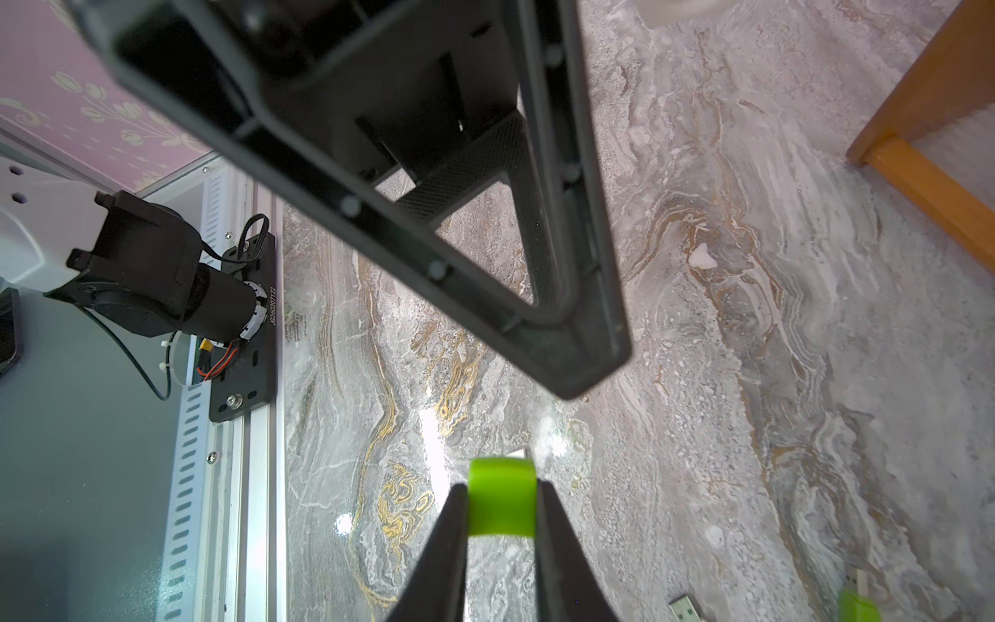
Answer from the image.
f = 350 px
camera to the green cap seen at [502, 497] distance pls
I need it in inches. A rough figure will do. 4in
Quick check: the green cap seen at [502, 497] wider than 2in? no
